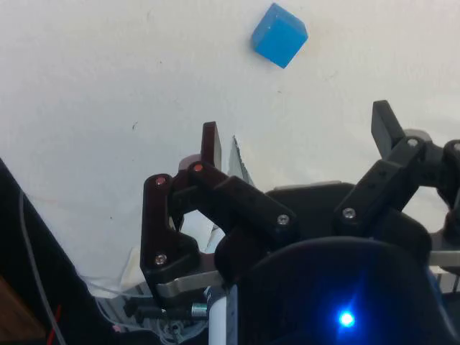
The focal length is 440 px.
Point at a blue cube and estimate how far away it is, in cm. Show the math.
Location: (279, 34)
Edge pixels: (265, 57), (293, 15)
Apparent span = sqrt((293 - 265)^2 + (57 - 15)^2) = 50 px
True span ≈ 6.2 cm
Distance from the camera = focal length * true span / apparent span = 440 * 6.2 / 50 = 54.6 cm
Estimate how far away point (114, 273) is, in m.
0.909
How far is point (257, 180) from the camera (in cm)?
74.6
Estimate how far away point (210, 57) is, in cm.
60.0
